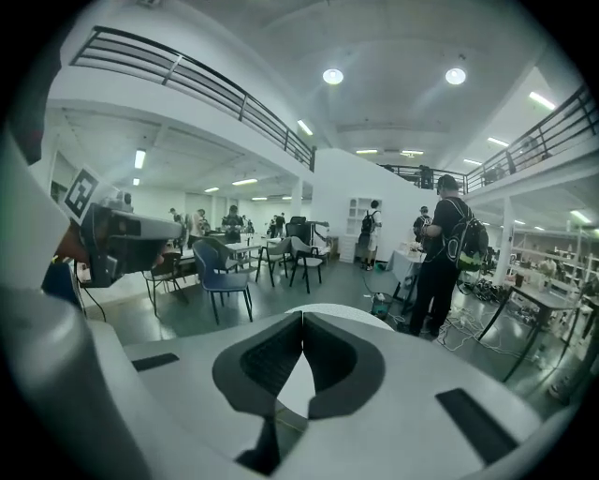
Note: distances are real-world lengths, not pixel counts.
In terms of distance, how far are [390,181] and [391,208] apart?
2.795ft

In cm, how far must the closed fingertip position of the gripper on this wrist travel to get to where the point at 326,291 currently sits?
230.7

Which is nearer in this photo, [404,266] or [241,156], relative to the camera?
[404,266]

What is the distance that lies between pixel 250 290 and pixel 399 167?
271.41 inches

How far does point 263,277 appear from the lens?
8.355 feet

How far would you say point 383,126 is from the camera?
5.068 meters

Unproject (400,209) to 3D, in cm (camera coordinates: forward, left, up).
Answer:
(368.9, -291.3, 94.2)

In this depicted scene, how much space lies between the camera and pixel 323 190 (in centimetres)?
475.6

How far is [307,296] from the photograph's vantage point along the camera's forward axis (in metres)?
2.022

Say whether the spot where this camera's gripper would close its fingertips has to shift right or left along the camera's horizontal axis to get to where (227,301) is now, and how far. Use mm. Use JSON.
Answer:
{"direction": "left", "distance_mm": 989}

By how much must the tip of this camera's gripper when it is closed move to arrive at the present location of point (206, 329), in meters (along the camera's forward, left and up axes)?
(1.019, 0.962, -0.838)

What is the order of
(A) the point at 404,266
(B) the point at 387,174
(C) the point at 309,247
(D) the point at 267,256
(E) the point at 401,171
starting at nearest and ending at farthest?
(A) the point at 404,266, (D) the point at 267,256, (C) the point at 309,247, (B) the point at 387,174, (E) the point at 401,171

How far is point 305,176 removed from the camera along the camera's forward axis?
14.497ft

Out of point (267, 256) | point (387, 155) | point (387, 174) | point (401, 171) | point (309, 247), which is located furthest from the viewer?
point (387, 155)

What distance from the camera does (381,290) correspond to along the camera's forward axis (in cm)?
234.9

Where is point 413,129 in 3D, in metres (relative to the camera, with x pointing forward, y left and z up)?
(4.554, -5.177, 5.205)

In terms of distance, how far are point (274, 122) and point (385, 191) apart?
3746 millimetres

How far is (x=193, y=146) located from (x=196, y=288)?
2.951 metres

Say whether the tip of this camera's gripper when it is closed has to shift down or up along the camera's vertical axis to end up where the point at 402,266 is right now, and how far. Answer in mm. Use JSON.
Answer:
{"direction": "down", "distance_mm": 273}

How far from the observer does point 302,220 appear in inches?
118.63

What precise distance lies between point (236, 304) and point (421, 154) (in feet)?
34.520

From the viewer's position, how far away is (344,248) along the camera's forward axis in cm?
409.3

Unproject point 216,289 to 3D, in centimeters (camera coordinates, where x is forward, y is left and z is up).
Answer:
(115.3, 79.3, -44.5)

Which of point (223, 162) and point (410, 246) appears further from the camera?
point (223, 162)

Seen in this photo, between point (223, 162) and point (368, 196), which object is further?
point (368, 196)

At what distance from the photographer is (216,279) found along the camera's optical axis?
131.6 centimetres

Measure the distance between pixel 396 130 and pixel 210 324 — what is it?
9159mm
